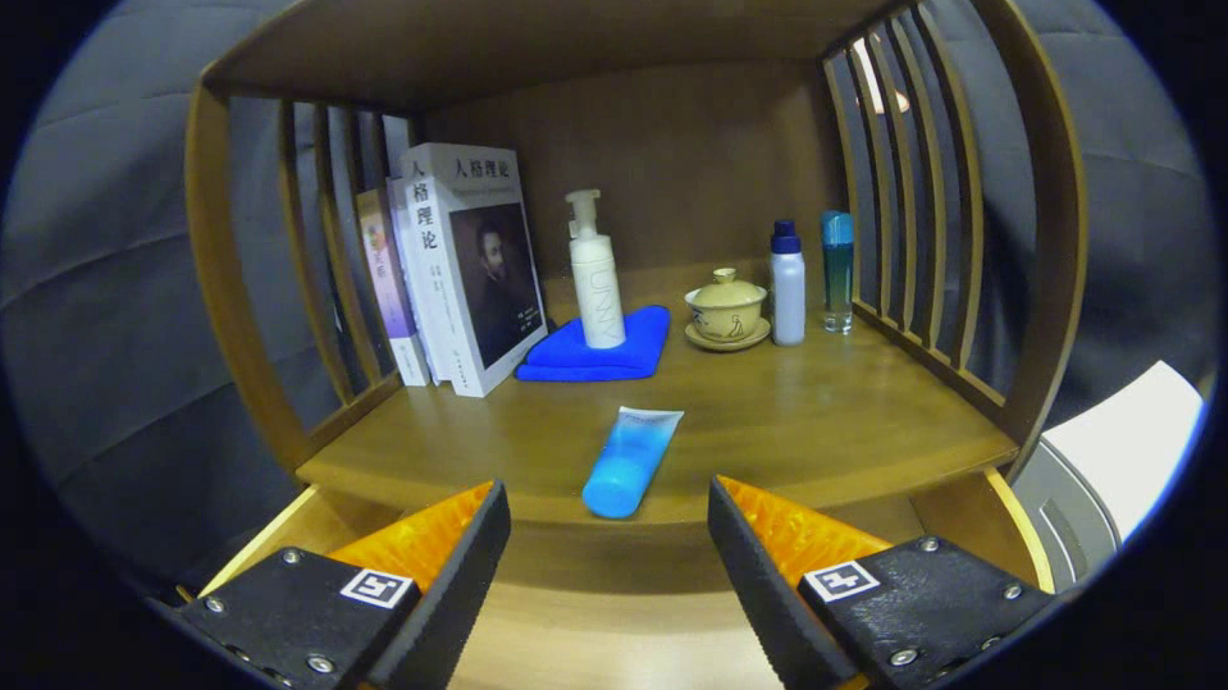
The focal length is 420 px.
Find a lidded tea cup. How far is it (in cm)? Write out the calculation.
Location: (726, 312)
Edge pixels: (689, 309), (762, 309)
Size in the image = 762 - 689 = 73 px
Physical size ≈ 7.1 cm
Distance = focal length · physical size / size in the image = 420 · 7.1 / 73 = 40.8 cm
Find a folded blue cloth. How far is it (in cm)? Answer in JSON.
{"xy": [597, 355], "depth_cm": 38.7}
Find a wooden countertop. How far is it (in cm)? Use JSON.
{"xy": [795, 421], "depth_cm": 25.7}
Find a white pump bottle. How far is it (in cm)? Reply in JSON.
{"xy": [597, 274], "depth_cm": 41.1}
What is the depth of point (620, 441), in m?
0.237
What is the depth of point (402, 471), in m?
0.255
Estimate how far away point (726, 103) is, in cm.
42.2
